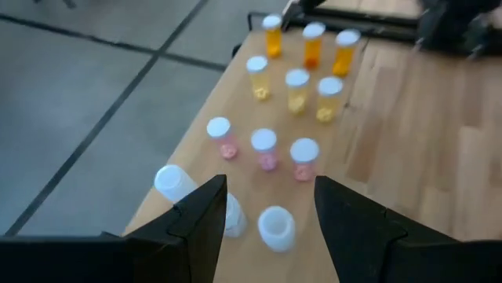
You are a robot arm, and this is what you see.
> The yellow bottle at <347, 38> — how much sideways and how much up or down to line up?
11.4 centimetres right / 7.2 centimetres up
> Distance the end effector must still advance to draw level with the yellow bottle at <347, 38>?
26.3 centimetres
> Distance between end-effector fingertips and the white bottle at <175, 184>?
17.6 centimetres
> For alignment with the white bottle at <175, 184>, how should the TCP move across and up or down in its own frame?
9.0 centimetres left / 7.2 centimetres down
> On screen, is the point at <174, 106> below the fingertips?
no
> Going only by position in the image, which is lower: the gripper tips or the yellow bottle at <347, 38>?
the gripper tips
